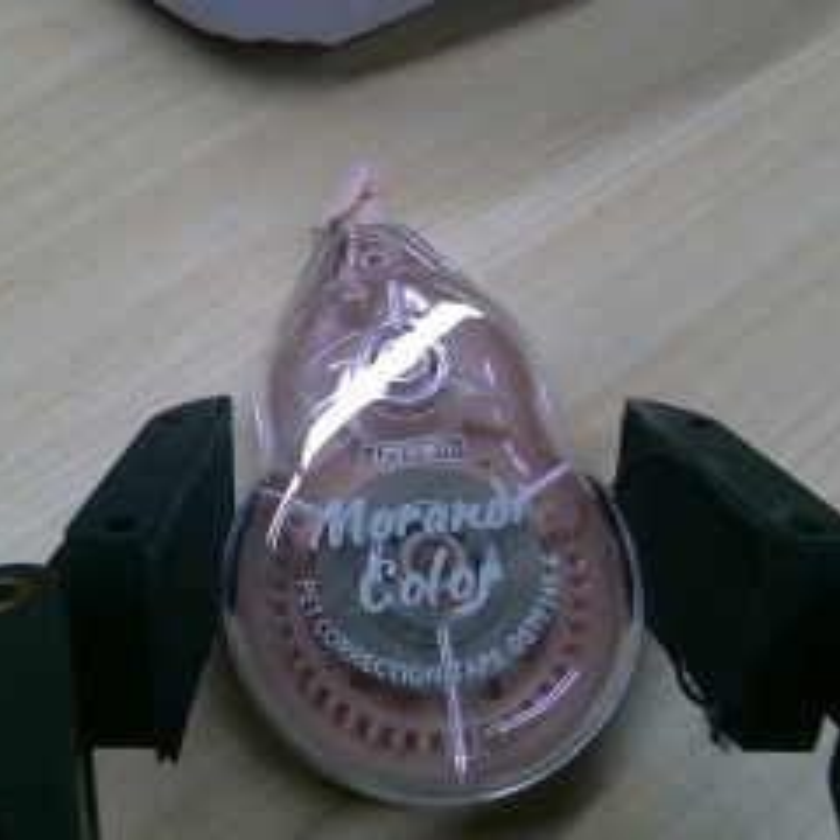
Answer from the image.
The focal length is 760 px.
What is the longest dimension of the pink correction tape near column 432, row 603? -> About 62 mm.
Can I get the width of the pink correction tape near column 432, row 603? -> Somewhere near 41 mm.
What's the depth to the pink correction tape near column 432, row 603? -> I'd estimate 79 mm.
